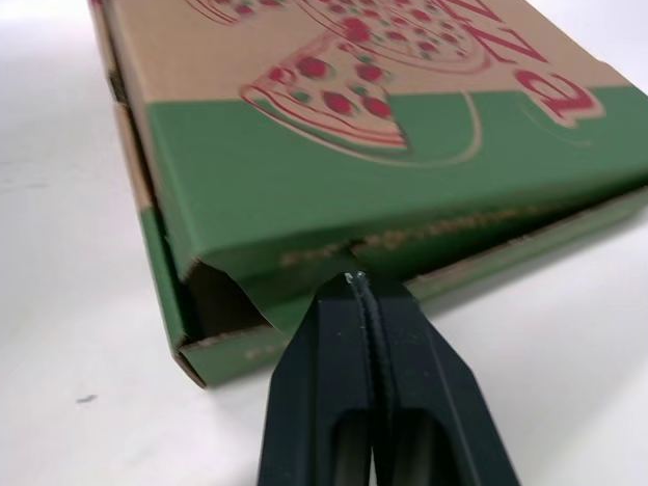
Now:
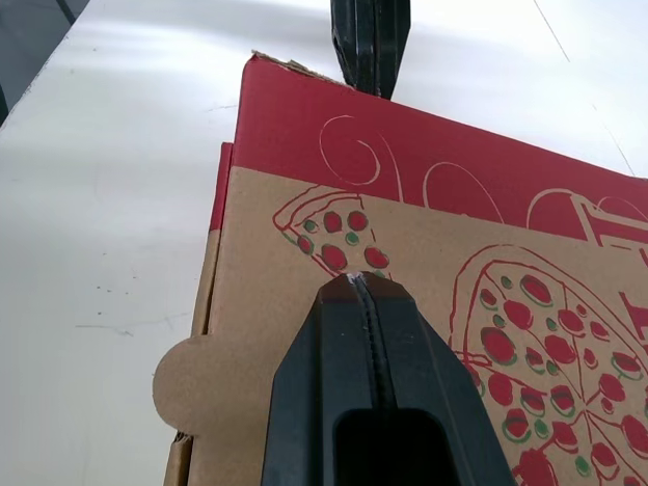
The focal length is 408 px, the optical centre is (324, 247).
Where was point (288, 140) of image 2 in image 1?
out of view
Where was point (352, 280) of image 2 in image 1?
on the gripper
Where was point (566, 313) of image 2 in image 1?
out of view
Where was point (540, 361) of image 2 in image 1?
out of view
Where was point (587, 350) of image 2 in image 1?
out of view
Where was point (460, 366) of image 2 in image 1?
on the gripper
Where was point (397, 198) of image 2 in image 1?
out of view
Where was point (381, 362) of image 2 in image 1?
on the gripper
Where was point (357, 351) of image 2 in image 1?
on the gripper
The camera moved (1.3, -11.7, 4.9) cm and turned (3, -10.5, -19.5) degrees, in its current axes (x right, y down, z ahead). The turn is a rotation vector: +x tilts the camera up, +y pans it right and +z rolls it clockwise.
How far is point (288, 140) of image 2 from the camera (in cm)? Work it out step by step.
In image 1: out of view, so can't triangulate
Estimated depth ≈ 12.3 cm
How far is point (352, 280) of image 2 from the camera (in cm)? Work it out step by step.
In image 1: it moves with the camera, so can't triangulate
Estimated depth ≈ 9.4 cm
